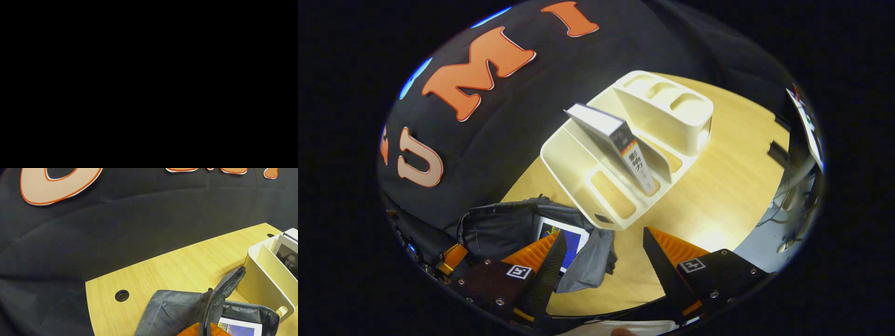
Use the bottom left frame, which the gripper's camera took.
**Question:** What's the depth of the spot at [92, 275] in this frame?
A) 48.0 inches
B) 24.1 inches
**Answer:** B

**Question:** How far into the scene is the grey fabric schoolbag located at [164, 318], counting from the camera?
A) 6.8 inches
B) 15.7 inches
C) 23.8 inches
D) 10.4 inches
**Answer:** B

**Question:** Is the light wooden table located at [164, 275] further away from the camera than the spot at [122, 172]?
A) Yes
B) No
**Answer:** A

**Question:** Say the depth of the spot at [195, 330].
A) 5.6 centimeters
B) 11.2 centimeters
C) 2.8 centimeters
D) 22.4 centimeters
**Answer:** B

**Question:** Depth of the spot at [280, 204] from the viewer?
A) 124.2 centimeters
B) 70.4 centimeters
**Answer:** B

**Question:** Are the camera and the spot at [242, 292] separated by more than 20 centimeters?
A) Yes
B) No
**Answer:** A

